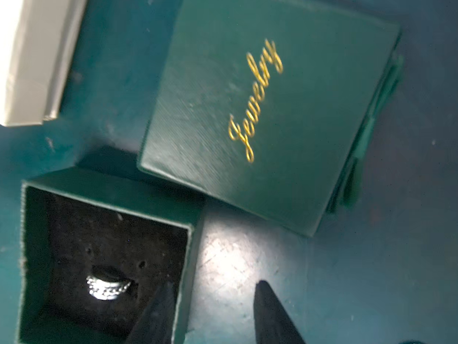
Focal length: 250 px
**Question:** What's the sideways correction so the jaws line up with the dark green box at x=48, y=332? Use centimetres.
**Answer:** left by 8.9

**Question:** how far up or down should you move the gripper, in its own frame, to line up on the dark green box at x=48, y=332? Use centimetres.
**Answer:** down by 4.4

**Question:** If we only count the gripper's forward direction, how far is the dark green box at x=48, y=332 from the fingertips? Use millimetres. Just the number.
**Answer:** 16

